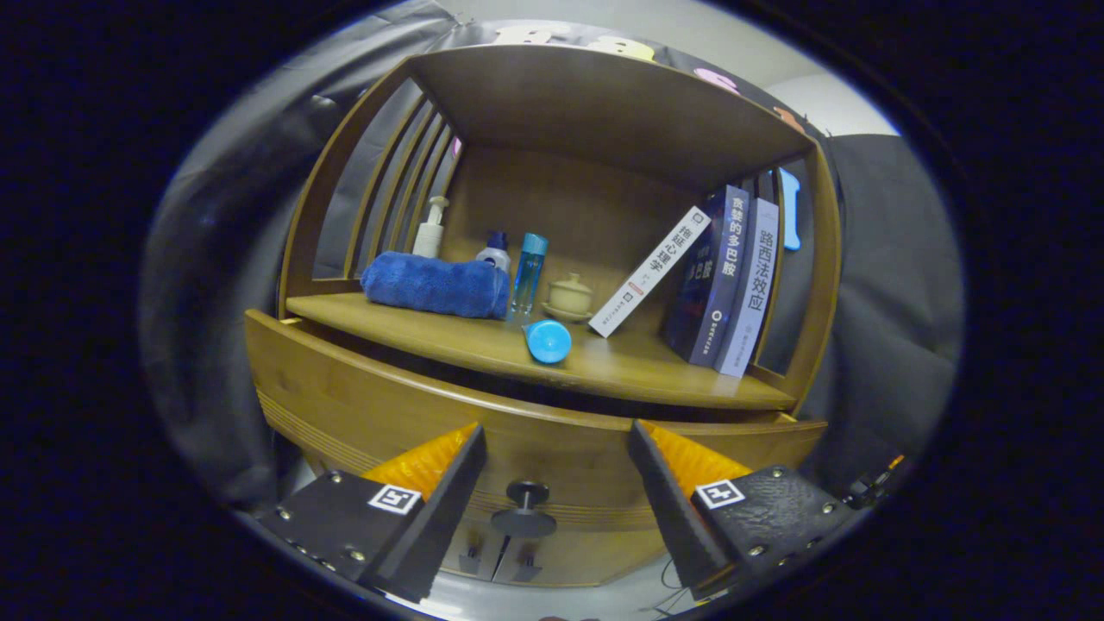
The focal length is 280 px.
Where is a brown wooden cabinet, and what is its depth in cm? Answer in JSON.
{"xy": [362, 405], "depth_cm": 13.6}
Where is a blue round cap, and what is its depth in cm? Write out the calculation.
Pixel: (548, 341)
Edge pixels: (529, 349), (570, 335)
Span in pixels = √((570 - 529)² + (349 - 335)²) = 43 px
Physical span ≈ 3.1 cm
Distance = focal length × physical span / span in pixels = 280 × 3.1 / 43 = 20.2 cm
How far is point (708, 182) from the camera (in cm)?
42.8
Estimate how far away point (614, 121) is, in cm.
31.6
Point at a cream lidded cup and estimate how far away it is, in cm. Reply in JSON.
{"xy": [570, 295], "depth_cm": 41.6}
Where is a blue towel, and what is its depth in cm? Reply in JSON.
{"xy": [434, 285], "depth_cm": 27.1}
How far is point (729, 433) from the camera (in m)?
0.157
